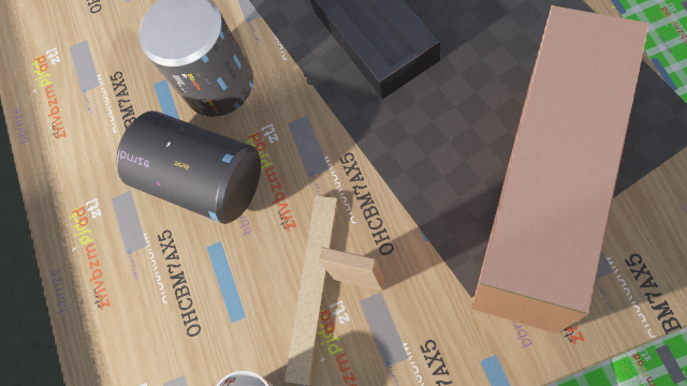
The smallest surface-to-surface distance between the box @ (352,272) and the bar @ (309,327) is 0.8 centimetres.
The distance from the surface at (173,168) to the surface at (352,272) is 17.9 centimetres.
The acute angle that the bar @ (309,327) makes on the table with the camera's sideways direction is 82°.
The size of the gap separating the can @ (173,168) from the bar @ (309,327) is 5.6 centimetres.
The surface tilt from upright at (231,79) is 0°.
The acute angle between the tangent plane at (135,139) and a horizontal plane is 4°.
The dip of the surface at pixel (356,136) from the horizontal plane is 2°.
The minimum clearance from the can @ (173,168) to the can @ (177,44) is 2.2 centimetres.
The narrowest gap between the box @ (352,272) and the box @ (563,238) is 7.7 centimetres.
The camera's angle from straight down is 20°.
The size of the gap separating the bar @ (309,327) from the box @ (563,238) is 12.8 centimetres.
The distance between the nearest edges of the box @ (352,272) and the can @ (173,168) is 10.1 centimetres.
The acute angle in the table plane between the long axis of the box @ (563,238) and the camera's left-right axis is 72°.
